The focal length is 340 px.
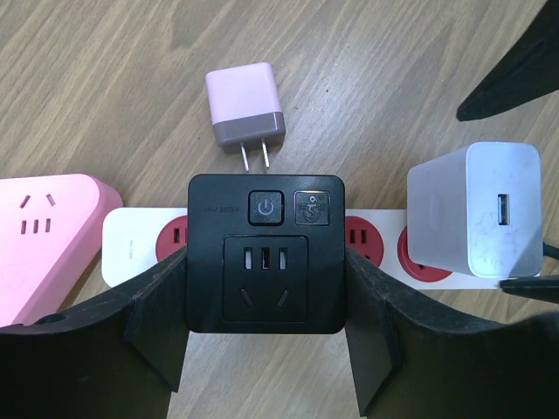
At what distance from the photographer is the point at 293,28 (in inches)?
8.83

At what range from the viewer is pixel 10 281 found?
6.83 inches

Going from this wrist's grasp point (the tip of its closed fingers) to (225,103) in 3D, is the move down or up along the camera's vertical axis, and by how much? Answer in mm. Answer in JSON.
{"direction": "up", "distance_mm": 79}

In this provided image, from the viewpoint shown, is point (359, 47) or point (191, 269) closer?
point (191, 269)

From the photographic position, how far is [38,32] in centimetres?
21.7

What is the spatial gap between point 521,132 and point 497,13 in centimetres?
8.3

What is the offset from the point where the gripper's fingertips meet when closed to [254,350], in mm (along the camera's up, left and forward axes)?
(-70, 11, 65)

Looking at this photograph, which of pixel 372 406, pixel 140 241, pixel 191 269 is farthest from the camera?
pixel 140 241

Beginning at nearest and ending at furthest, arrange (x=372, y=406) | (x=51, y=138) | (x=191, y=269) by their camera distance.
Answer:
(x=372, y=406) → (x=191, y=269) → (x=51, y=138)

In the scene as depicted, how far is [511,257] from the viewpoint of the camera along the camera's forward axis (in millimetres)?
132

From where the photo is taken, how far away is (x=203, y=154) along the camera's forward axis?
21.8 centimetres

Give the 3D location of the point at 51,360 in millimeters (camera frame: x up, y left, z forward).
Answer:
(-23, 37, 54)

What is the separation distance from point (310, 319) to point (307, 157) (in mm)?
124

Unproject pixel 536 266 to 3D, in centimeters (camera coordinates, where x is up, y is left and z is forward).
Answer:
(-2.0, -10.0, 13.3)

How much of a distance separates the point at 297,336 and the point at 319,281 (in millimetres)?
106

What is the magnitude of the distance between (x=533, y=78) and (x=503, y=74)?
12 millimetres

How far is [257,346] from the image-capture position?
215 mm

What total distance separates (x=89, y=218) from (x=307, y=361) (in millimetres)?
154

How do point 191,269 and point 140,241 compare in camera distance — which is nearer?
point 191,269

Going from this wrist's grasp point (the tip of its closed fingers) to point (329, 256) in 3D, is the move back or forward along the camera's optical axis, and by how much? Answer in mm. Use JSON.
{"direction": "back", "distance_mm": 25}

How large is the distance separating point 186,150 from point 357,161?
11.0 centimetres

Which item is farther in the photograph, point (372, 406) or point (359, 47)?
point (359, 47)

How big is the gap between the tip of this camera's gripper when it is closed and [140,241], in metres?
0.08

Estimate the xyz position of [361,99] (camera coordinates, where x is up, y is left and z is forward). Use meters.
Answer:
(0.076, -0.052, 0.224)

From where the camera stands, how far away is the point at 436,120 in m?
0.23

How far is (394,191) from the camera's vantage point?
22.3cm

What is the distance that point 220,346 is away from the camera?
0.702 feet
